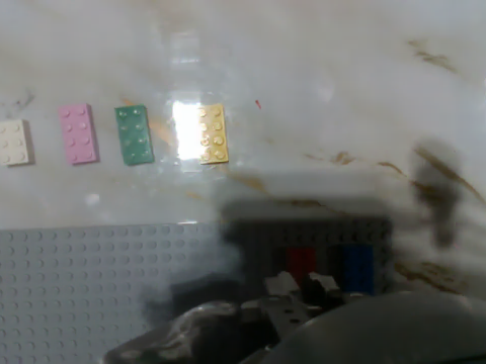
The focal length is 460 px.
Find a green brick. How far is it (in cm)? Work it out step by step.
Position in the image: (130, 114)
Opposite edges: (130, 106), (138, 162)
Size in pixels = √((138 − 130)² + (162 − 106)²) = 57 px
Actual size ≈ 3.1 cm
Depth = focal length × actual size ÷ size in pixels = 460 × 3.1 ÷ 57 = 25.0 cm
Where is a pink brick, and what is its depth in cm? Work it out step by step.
Position in the image: (81, 146)
Opposite edges: (74, 105), (83, 162)
Size in pixels = √((83 − 74)² + (162 − 105)²) = 58 px
Actual size ≈ 3.1 cm
Depth = focal length × actual size ÷ size in pixels = 460 × 3.1 ÷ 58 = 24.6 cm
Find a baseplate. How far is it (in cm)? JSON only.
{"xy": [22, 296], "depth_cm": 26.3}
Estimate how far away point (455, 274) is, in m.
0.27
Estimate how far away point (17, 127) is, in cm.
25.1
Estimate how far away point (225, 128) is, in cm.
26.3
